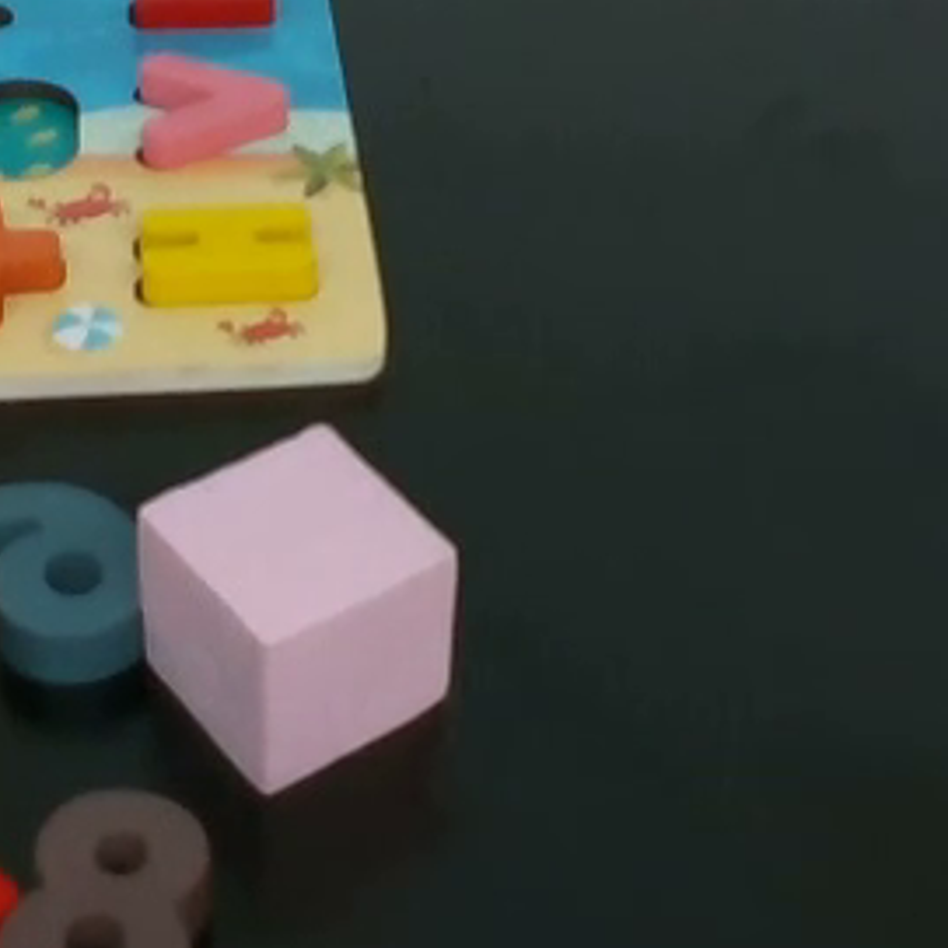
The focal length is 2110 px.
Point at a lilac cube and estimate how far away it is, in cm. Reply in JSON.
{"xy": [292, 599], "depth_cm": 33.3}
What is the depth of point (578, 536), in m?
0.40
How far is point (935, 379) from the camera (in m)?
0.43
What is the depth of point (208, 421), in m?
0.42
